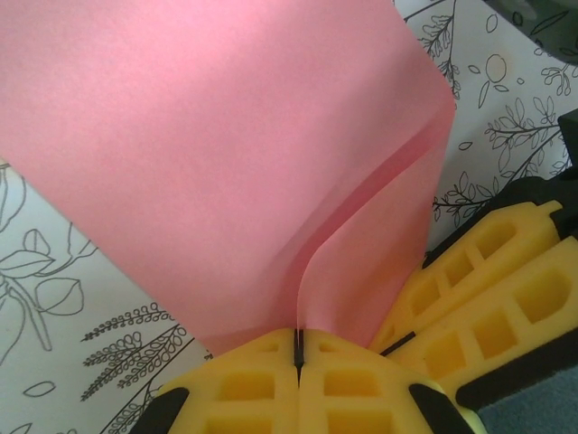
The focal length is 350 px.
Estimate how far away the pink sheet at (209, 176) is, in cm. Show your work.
Real size ≈ 10.6 cm
Opposite edges: (25, 176), (437, 176)
Size in pixels = 437 - 25 = 412 px
Distance from the camera = focal length × real size / size in pixels = 350 × 10.6 / 412 = 9.0 cm
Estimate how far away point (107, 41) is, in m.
0.073
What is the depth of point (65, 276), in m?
0.076
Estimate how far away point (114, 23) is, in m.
0.073
